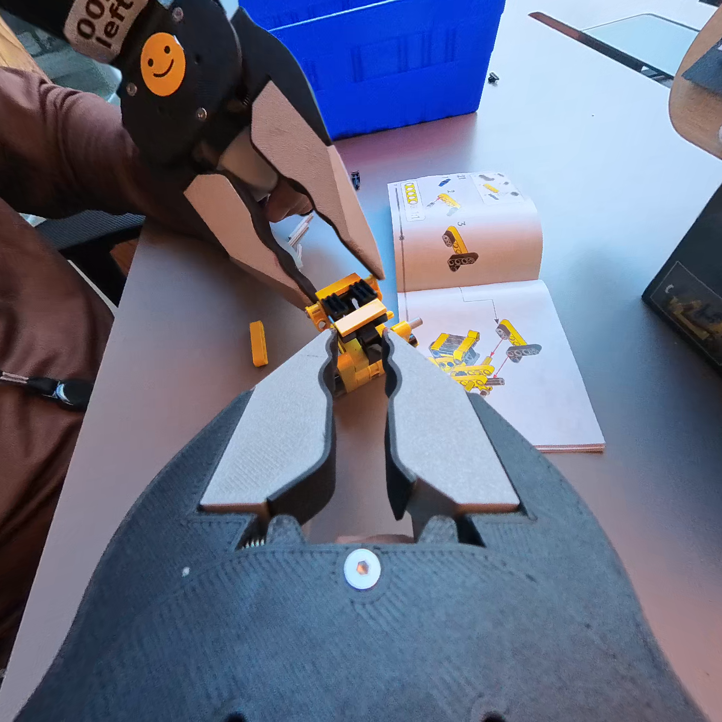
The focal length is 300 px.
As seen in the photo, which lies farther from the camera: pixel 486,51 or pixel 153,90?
Pixel 486,51.
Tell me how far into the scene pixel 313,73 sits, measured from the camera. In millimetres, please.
Maybe 305 mm.
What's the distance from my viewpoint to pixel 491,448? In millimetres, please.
The depth is 76 mm.
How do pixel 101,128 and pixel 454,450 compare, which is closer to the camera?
Pixel 454,450.
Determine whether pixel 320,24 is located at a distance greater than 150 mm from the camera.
yes
